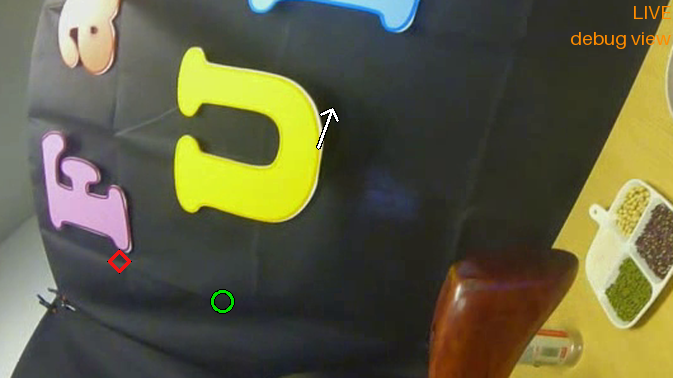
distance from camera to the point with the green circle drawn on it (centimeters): 90.1
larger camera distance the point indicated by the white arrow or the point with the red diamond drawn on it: point with the red diamond drawn on it
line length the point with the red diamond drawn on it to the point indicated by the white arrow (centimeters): 76.1
